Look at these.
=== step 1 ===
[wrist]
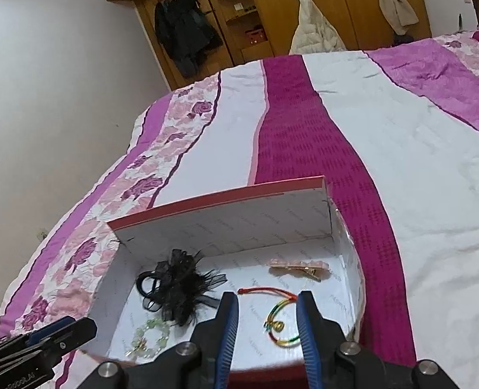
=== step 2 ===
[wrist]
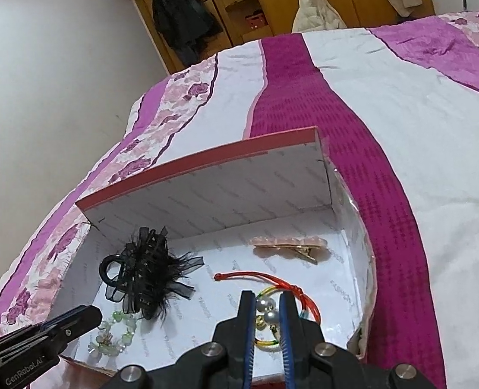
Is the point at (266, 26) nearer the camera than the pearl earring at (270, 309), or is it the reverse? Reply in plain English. The pearl earring at (270, 309).
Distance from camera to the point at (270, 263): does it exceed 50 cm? no
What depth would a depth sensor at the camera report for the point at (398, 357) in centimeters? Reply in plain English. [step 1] It's roughly 14.4 cm from the lens.
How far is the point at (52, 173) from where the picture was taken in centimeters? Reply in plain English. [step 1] It's roughly 151.1 cm from the lens.
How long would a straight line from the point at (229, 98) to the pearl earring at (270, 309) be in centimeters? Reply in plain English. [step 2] Around 71.8 cm, point to point.
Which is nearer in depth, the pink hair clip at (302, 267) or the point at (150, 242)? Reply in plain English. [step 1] The pink hair clip at (302, 267), by the look of it.
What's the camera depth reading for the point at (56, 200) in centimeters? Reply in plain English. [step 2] 148.3 cm, roughly.
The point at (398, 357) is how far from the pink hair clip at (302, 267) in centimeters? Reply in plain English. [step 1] 12.9 cm or so.
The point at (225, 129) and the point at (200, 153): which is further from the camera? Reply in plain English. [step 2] That would be the point at (225, 129).
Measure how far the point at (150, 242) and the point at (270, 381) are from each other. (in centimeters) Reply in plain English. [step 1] Roughly 22.4 cm in a straight line.
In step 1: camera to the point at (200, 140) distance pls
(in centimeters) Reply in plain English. Its depth is about 75.5 cm.
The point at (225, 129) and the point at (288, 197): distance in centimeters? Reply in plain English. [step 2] My estimate is 32.3 cm.
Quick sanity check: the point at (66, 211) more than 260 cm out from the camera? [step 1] no
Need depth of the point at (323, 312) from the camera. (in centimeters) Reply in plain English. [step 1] The depth is 20.8 cm.
